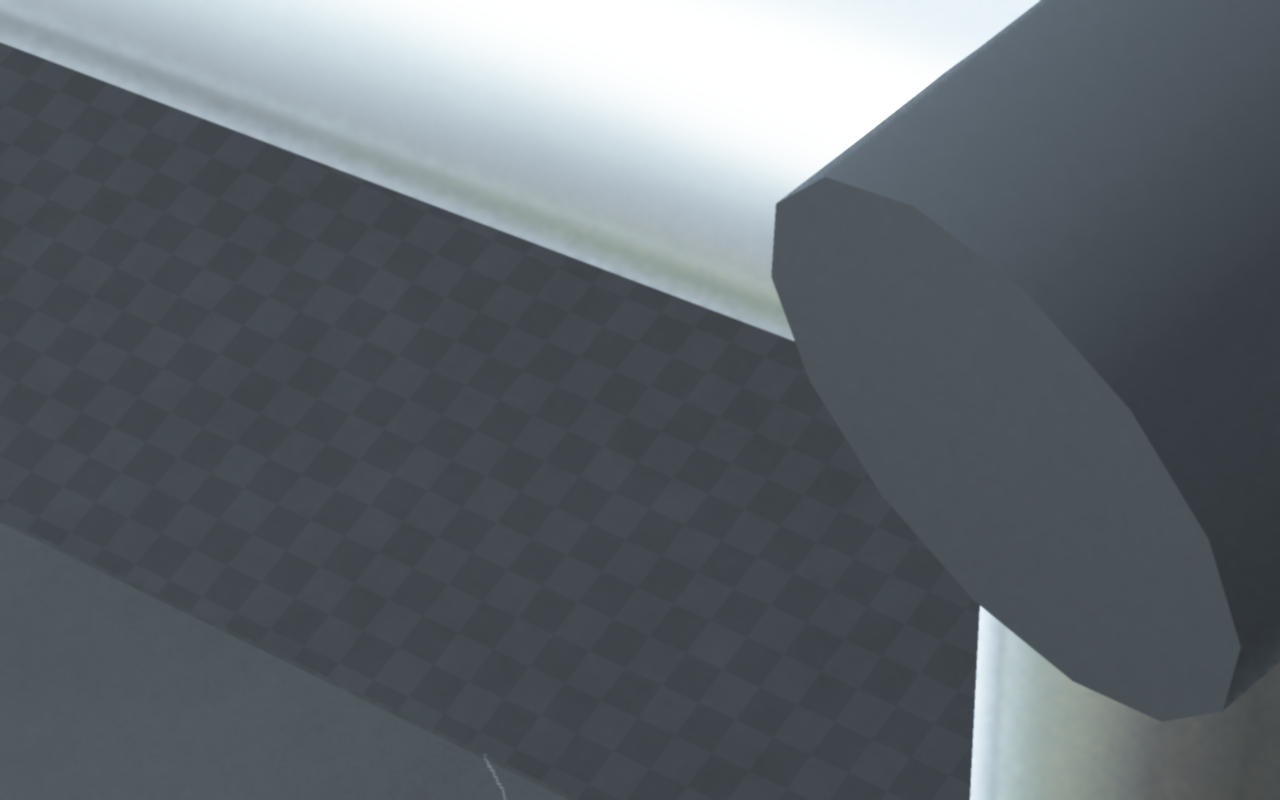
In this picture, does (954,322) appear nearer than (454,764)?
Yes

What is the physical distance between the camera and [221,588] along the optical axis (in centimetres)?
218.5

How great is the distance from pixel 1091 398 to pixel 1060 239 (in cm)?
1.7

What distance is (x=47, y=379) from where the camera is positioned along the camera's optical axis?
227.9 centimetres

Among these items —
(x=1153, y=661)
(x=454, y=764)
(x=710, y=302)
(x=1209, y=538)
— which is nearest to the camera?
(x=1209, y=538)

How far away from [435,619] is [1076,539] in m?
1.64

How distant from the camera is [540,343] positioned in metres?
2.25

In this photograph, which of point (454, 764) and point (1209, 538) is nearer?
point (1209, 538)

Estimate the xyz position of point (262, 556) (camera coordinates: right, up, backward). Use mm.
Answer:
(-177, -73, -2193)

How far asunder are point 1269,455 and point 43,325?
6.041 ft

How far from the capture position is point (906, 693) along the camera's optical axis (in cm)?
209.1

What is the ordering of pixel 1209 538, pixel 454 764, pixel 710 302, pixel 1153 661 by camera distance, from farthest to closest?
pixel 454 764, pixel 710 302, pixel 1153 661, pixel 1209 538

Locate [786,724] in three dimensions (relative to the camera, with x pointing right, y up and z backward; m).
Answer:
(0.066, -0.145, -2.090)

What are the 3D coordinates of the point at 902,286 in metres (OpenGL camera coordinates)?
(0.029, 0.013, -0.515)

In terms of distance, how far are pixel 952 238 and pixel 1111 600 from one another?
52 mm

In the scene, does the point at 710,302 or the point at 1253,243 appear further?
the point at 710,302

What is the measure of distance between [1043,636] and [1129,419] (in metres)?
0.06

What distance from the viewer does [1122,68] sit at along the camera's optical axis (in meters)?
0.51

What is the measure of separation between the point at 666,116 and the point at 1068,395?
8.8cm

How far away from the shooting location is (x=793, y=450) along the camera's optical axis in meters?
2.18

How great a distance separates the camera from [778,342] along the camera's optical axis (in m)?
2.23

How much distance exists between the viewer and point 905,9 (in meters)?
0.55

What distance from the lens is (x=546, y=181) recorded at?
591 millimetres
